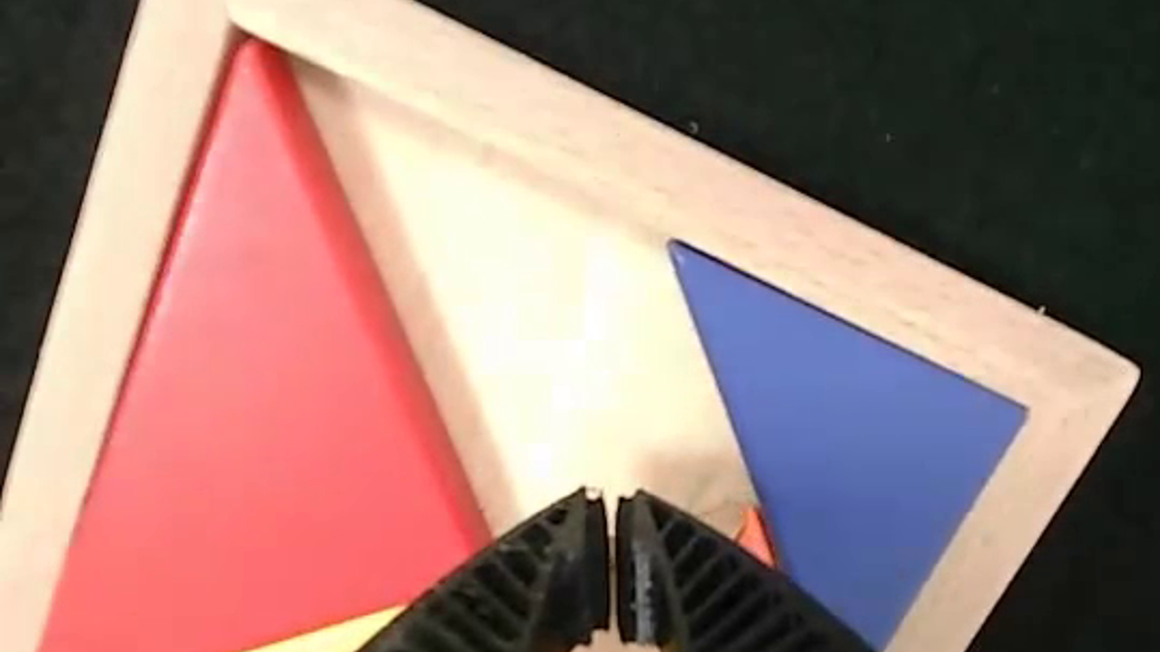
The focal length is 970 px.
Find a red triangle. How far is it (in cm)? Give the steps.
Position in the image: (235, 388)
Opposite edges: (127, 374), (465, 484)
Apparent size = √((465 − 127)² + (484 − 374)²) = 355 px
Actual size ≈ 4.4 cm
Depth = focal length × actual size ÷ apparent size = 970 × 4.4 ÷ 355 = 12.0 cm
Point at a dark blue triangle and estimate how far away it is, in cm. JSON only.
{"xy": [849, 433], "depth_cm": 12.7}
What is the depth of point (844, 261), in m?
0.121
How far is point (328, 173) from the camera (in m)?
0.120
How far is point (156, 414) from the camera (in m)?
0.125
